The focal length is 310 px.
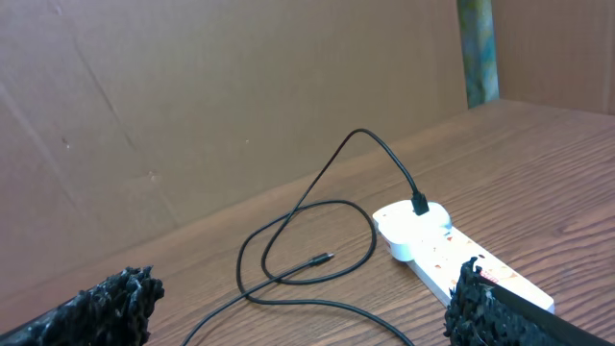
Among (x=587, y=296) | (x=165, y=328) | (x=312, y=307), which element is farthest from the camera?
(x=165, y=328)

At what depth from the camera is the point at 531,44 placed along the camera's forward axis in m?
0.562

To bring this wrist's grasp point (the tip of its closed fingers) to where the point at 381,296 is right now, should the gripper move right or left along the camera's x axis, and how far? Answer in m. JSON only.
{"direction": "right", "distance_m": 0.078}

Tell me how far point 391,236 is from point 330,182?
0.901 feet

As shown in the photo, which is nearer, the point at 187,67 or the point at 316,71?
the point at 187,67

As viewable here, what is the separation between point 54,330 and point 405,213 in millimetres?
318

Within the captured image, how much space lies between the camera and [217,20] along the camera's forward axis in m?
0.531

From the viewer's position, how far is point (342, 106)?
2.044 ft

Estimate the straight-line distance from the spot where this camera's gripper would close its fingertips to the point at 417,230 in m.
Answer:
0.245

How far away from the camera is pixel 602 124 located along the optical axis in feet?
1.504

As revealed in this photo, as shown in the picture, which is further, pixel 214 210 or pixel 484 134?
pixel 214 210

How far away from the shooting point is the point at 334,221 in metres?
0.466

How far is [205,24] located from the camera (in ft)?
1.738

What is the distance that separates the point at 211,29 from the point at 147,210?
361 millimetres

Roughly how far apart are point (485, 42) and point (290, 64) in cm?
42.0

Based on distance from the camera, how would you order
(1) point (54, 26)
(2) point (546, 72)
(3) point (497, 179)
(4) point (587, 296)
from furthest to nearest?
1. (2) point (546, 72)
2. (1) point (54, 26)
3. (3) point (497, 179)
4. (4) point (587, 296)

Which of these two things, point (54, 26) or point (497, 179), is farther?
point (54, 26)

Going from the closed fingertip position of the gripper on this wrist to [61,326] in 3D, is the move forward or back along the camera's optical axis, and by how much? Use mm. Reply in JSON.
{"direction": "back", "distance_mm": 33}

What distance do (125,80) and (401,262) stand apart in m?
0.525

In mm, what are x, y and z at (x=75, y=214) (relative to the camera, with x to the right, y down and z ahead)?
(-435, 82, 585)

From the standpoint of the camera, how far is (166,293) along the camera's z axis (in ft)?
1.450

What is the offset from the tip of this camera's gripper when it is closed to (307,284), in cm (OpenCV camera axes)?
(0.3, 9.9, 27.3)

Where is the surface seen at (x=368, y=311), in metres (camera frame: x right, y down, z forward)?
(0.063, 0.139, 0.307)

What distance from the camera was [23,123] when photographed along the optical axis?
0.523 metres

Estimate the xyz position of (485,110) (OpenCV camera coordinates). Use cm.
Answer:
(37.8, -12.9, 64.7)

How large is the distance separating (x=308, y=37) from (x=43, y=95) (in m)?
0.463

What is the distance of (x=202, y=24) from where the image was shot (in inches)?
20.81
